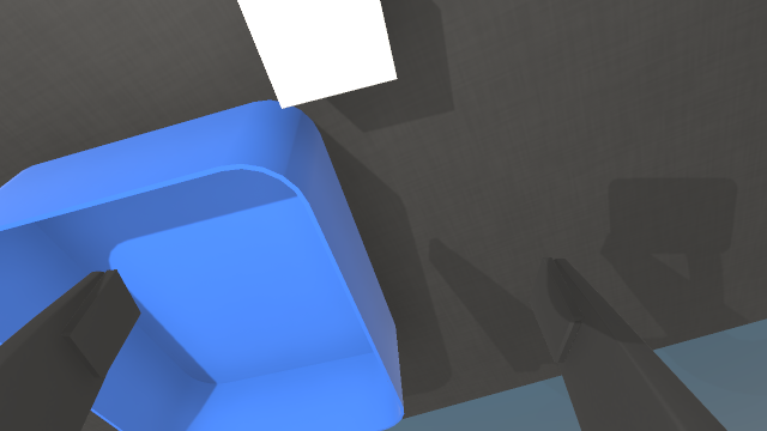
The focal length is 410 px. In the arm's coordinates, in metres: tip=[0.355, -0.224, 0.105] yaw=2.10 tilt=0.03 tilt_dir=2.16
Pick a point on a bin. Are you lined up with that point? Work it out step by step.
Bin: at (213, 275)
Spot straight below the gripper: (345, 86)
Error right in the picture ≈ -0.094 m
Error up in the picture ≈ -0.121 m
Picture right, in the arm's axes = (cos(yaw), sin(yaw)) = (cos(2.10), sin(2.10)) = (-0.505, 0.863)
Picture up, in the arm's axes = (-sin(yaw), cos(yaw)) = (-0.863, -0.505)
Move = error right * picture right + error up * picture up = -0.094 * (-0.505, 0.863) + (-0.121) * (-0.863, -0.505) = (0.152, -0.020) m
New position = tip + move = (0.355, -0.224) + (0.152, -0.020) = (0.507, -0.244) m
Distance to move = sqrt(0.152^2 + (-0.020)^2) = 0.153 m
Lined up (within 0.02 m)? 0.153 >= 0.02, so no
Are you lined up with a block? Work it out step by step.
Block: at (320, 46)
Spot straight below the gripper: (345, 86)
Error right in the picture ≈ -0.007 m
Error up in the picture ≈ 0.030 m
Picture right, in the arm's axes = (cos(yaw), sin(yaw)) = (cos(2.10), sin(2.10)) = (-0.505, 0.863)
Picture up, in the arm's axes = (-sin(yaw), cos(yaw)) = (-0.863, -0.505)
Move = error right * picture right + error up * picture up = -0.007 * (-0.505, 0.863) + 0.030 * (-0.863, -0.505) = (-0.022, -0.021) m
New position = tip + move = (0.355, -0.224) + (-0.022, -0.021) = (0.333, -0.245) m
Distance to move = sqrt((-0.022)^2 + (-0.021)^2) = 0.030 m
Lined up (within 0.02 m)? 0.030 >= 0.02, so no
